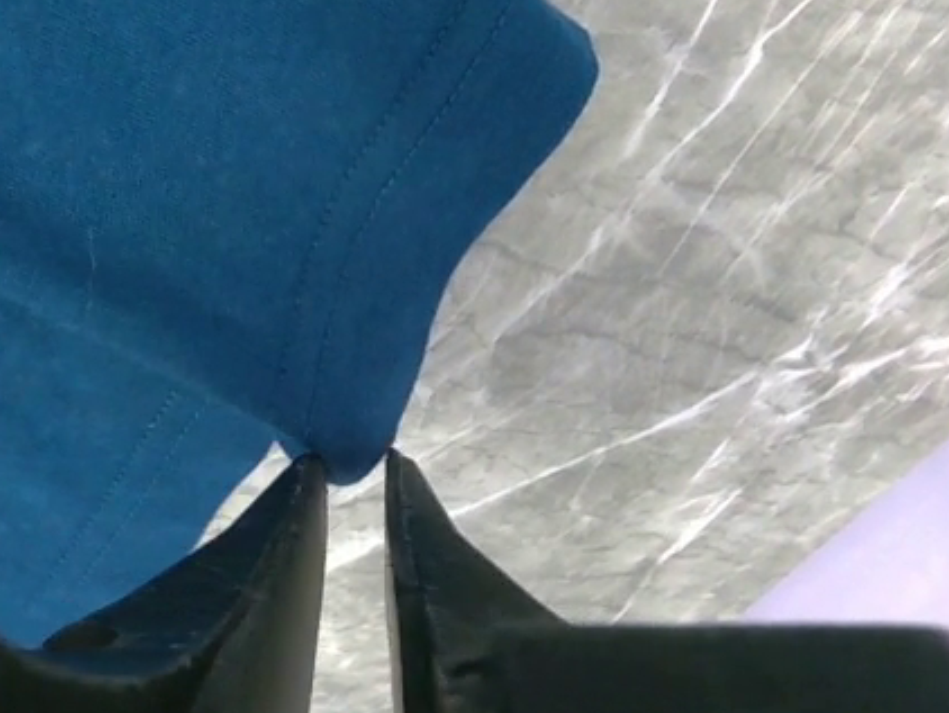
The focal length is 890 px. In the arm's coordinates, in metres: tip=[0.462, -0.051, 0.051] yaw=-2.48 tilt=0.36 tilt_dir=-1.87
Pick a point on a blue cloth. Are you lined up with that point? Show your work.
Blue cloth: at (84, 156)
Spot straight below the gripper: (332, 419)
Error right in the image: about -0.032 m
Error up in the image: about 0.052 m
Image right, in the arm's axes = (cos(yaw), sin(yaw)) = (cos(-2.48), sin(-2.48)) = (-0.789, -0.614)
Image up, in the arm's axes = (-sin(yaw), cos(yaw)) = (0.614, -0.789)
Move = error right * image right + error up * image up = -0.032 * (-0.789, -0.614) + 0.052 * (0.614, -0.789) = (0.057, -0.021) m
Goal = tip + move = (0.462, -0.051) + (0.057, -0.021) = (0.519, -0.072) m
Length of the move = sqrt(0.057^2 + (-0.021)^2) = 0.061 m
Lined up (within 0.02 m)? 0.061 >= 0.02, so no
